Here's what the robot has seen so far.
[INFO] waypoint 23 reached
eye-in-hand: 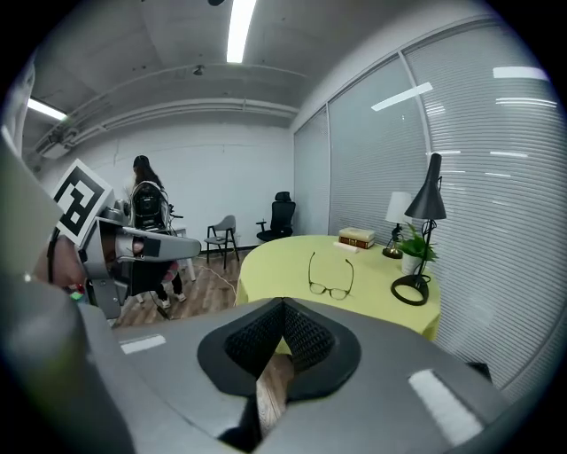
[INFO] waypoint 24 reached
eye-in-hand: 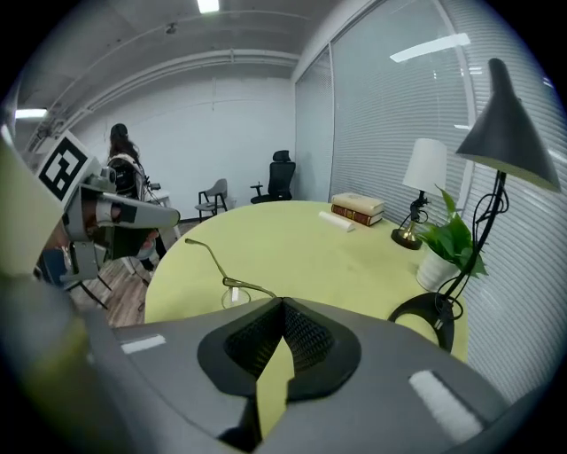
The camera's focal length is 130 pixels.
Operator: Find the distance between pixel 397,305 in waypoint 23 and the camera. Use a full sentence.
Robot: The estimated depth of pixel 397,305 in waypoint 23 from the camera is 31 centimeters.
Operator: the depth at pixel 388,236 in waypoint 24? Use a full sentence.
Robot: Relative to the camera, pixel 388,236 in waypoint 24 sits at a depth of 46 centimeters.
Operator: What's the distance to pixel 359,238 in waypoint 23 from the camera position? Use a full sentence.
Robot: The depth of pixel 359,238 in waypoint 23 is 84 centimeters.
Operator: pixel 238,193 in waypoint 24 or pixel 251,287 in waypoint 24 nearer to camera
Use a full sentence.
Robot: When pixel 238,193 in waypoint 24 and pixel 251,287 in waypoint 24 are compared by distance to the camera, the closer is pixel 251,287 in waypoint 24.
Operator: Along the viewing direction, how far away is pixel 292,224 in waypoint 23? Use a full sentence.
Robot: The depth at pixel 292,224 in waypoint 23 is 290 centimeters.
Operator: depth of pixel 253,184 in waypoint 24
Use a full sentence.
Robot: Measured from the camera, pixel 253,184 in waypoint 24 is 235 centimeters away.
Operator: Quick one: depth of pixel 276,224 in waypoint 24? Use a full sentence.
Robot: From the lens, pixel 276,224 in waypoint 24 is about 56 centimeters away.
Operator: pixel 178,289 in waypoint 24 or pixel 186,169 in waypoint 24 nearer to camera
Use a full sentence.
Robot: Depth-wise, of pixel 178,289 in waypoint 24 and pixel 186,169 in waypoint 24, the nearer is pixel 178,289 in waypoint 24.
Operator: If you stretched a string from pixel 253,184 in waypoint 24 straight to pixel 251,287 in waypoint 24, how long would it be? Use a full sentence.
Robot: Measured in 3D, the distance from pixel 253,184 in waypoint 24 to pixel 251,287 in waypoint 24 is 233 centimeters.
